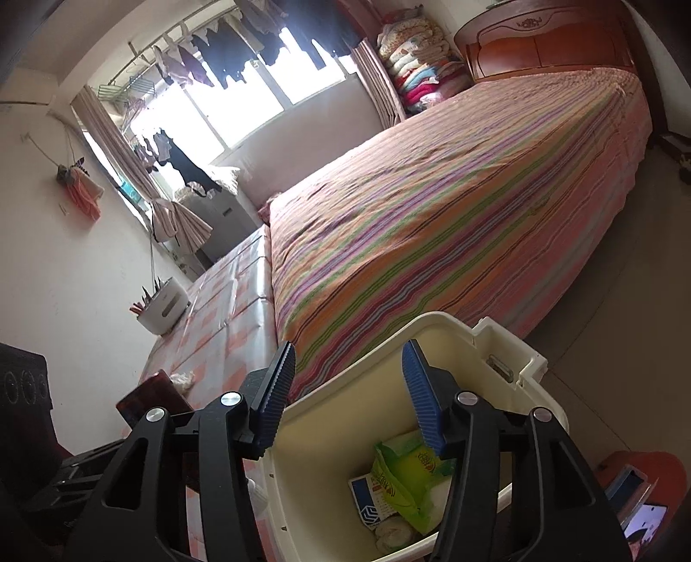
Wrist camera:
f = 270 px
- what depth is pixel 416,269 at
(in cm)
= 36.1
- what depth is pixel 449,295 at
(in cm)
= 37.9
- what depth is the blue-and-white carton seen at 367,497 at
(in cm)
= 23.1
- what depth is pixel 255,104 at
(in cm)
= 219.1
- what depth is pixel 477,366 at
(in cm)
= 20.2
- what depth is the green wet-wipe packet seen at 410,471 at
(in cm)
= 22.3
